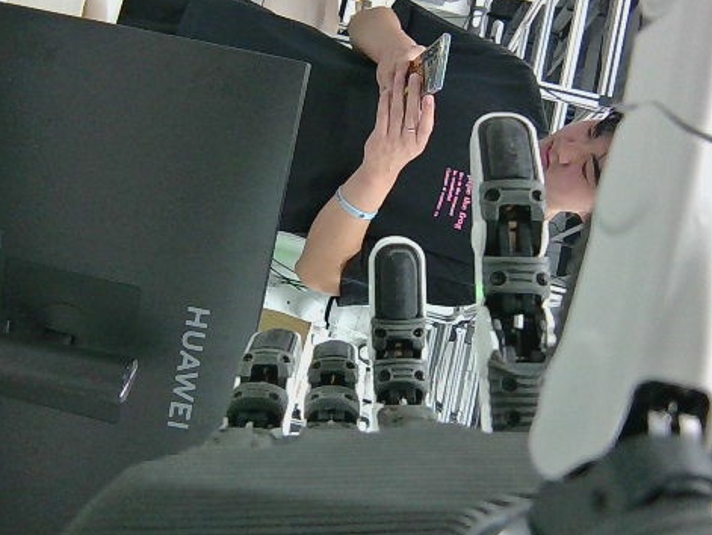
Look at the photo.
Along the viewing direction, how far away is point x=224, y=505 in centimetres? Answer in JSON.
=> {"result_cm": 8.5}
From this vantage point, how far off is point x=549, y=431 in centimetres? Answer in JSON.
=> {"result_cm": 8.4}
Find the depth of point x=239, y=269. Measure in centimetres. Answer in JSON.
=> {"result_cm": 57.8}
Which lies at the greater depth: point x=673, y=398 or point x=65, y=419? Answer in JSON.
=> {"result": "point x=65, y=419"}
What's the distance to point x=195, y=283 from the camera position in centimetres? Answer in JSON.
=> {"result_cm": 57.9}
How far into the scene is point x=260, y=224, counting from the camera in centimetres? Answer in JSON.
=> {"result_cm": 57.4}
